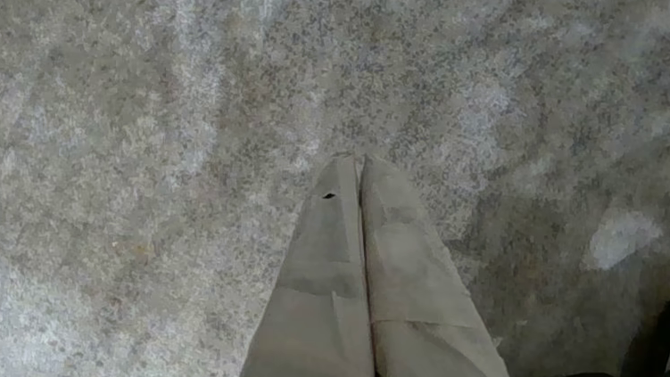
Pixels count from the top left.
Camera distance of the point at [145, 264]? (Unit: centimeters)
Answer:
approx. 50.6 centimeters
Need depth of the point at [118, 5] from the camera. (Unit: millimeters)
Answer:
approx. 459 millimeters
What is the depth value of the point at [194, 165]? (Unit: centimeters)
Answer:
approx. 48.8 centimeters
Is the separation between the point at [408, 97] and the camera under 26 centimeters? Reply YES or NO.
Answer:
NO
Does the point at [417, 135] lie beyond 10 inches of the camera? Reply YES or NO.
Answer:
YES
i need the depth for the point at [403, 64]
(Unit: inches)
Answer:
approx. 18.7 inches
